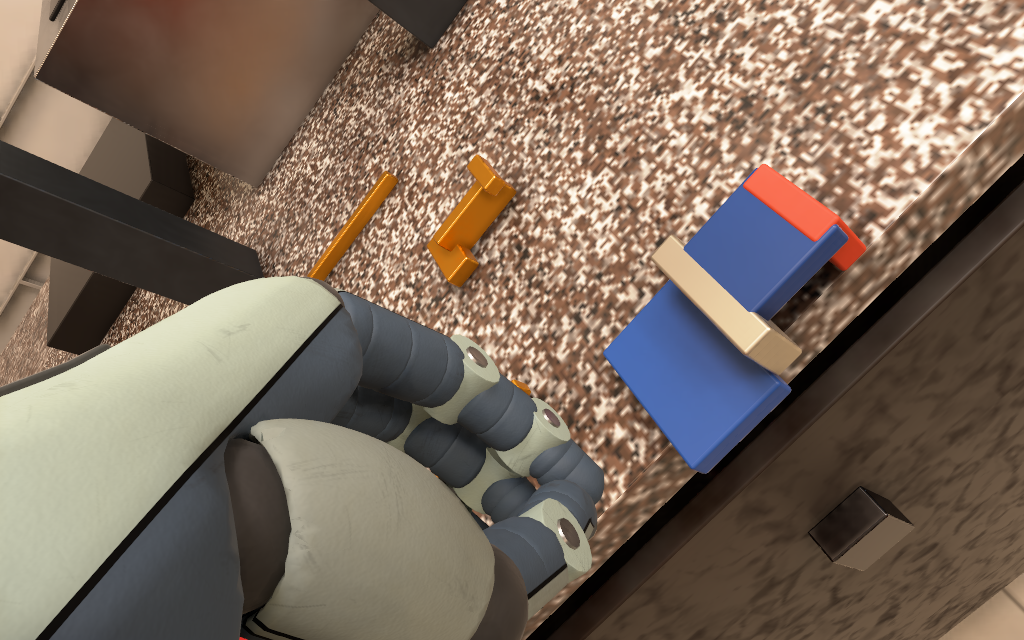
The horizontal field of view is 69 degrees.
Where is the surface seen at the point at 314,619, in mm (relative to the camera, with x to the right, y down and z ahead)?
(-21, 32, 79)

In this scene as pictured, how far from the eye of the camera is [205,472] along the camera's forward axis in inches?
2.82

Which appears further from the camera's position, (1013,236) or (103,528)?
(1013,236)

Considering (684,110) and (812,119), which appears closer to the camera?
(812,119)

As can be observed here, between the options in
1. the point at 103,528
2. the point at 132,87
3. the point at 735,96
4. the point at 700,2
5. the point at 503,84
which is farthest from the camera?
the point at 132,87

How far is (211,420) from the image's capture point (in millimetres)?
78

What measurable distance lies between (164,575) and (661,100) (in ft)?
1.513

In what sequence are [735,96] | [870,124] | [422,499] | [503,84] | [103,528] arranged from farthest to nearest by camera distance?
[503,84] → [735,96] → [870,124] → [422,499] → [103,528]

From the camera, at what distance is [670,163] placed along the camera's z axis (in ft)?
1.486

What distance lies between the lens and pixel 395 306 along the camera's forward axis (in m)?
0.602

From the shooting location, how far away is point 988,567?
800mm

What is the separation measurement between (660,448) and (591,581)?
0.621ft

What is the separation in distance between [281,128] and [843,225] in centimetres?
68.0

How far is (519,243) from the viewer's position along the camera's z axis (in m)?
0.524

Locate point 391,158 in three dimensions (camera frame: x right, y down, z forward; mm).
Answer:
(-111, -148, 685)

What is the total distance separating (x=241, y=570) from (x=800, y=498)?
46.9 centimetres

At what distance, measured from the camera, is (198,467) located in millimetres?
71

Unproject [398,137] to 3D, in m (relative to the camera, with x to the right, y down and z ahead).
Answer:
(-0.105, -0.168, 0.689)

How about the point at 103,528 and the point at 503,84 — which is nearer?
the point at 103,528

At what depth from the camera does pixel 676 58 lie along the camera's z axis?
0.479 meters

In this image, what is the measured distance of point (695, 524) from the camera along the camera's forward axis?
17.78 inches

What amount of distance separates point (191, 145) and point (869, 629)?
2.860ft

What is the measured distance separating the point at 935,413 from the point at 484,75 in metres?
0.423
